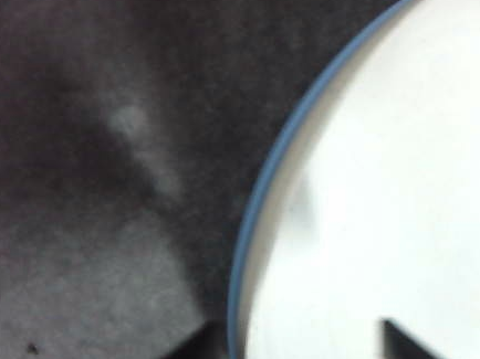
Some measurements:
**Move the jaws to point at the white plate located at column 451, row 188: how far each way?**
Right 5 cm, up 1 cm.

**Tool tip moves 3 cm along its heading. Still short of the white plate located at column 451, row 188 afterwards?**
Yep.

